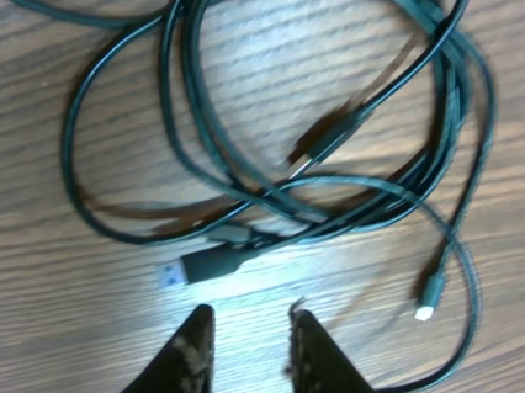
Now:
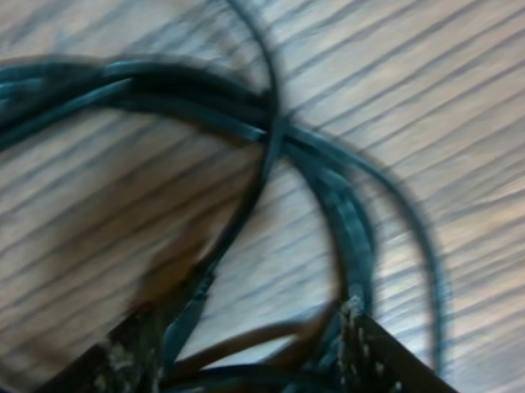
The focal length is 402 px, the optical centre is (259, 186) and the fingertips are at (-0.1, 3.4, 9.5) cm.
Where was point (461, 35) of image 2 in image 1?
out of view
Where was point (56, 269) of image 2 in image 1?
[265, 82]
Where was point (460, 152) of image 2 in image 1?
out of view
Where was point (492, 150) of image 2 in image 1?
out of view
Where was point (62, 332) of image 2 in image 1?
[255, 125]
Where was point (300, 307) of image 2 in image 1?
[396, 151]
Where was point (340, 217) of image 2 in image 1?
[449, 98]
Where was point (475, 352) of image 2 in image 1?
[481, 209]
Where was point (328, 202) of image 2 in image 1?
[445, 86]
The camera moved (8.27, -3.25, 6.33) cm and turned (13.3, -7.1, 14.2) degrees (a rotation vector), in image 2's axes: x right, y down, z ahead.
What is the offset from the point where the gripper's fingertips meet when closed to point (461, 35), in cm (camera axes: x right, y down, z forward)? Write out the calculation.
Match in image 1: out of view, so can't triangulate
Depth ≈ 13.0 cm
Right of the camera = (x - centre x) · depth / focal length = (461 - 259) · 13.0 / 402 = 6.5 cm
Down from the camera = (y - centre y) · depth / focal length = (35 - 186) · 13.0 / 402 = -4.9 cm
Offset = (right, down, depth) - fingertips = (6.5, -4.9, 13.0) - (-0.1, 3.4, 9.5) = (6.6, -8.3, 3.5) cm
If I closed now, would that point be between the fingertips? no
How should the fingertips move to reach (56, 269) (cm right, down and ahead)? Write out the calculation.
Match in image 1: (265, 82)
Lens distortion: small
Corrected for the turn = (265, 82) rotated by (-13.3, 7.1, -14.2) degrees = (300, 172)
Shift in x = 300 - 56 = 244 px
Pixels from centre = 300 - 259 = 41 px
Depth = (focal length · move right - pixels from centre · move ahead) / shift = (402 · 8.27 - 41 · 6.33) / 244 = (3324.54 - 259.53) / 244 = 3065.01 / 244 = 12.6 cm
Right of the camera = (x - centre x) · depth / focal length = (56 - 259) · 12.6 / 402 = -6.4 cm
Down from the camera = (y - centre y) · depth / focal length = (269 - 186) · 12.6 / 402 = 2.6 cm
Offset = (right, down, depth) - fingertips = (-6.4, 2.6, 12.6) - (-0.1, 3.4, 9.5) = (-6.3, -0.8, 3.1) cm
If I closed now, would that point be between the fingertips? no
